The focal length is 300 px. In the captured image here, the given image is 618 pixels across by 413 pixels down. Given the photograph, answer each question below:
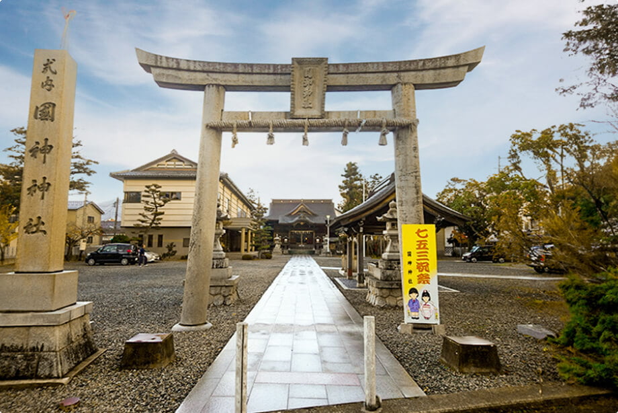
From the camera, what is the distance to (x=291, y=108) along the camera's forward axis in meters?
6.14

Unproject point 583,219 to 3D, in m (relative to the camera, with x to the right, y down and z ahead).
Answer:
(7.07, 0.34, 7.80)

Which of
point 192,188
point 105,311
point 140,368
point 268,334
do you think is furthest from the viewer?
point 192,188

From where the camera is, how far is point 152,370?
12.6 ft

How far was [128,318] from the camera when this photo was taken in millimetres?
6742

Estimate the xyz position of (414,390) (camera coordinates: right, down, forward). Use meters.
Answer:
(1.19, 2.07, 3.41)

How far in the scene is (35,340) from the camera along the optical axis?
11.7 feet

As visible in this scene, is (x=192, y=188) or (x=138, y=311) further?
(x=192, y=188)

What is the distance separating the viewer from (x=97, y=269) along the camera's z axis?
1809 centimetres

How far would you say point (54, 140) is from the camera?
13.0 ft

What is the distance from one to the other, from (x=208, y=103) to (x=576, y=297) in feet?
22.5

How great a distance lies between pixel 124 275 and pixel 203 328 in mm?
12079

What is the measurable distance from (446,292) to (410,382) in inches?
311

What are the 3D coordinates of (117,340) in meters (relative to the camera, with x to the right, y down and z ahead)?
(-3.23, 2.27, 5.12)

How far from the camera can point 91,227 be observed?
88.7 ft

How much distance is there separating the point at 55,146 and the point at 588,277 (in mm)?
8231

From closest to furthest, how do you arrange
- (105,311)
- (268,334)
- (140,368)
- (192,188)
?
(140,368)
(268,334)
(105,311)
(192,188)

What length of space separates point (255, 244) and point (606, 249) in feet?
96.4

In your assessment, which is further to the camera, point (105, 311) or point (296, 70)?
point (105, 311)

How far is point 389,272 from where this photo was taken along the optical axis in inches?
311

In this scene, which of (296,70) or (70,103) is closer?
(70,103)

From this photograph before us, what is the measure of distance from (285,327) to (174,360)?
242cm

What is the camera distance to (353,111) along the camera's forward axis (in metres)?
6.20
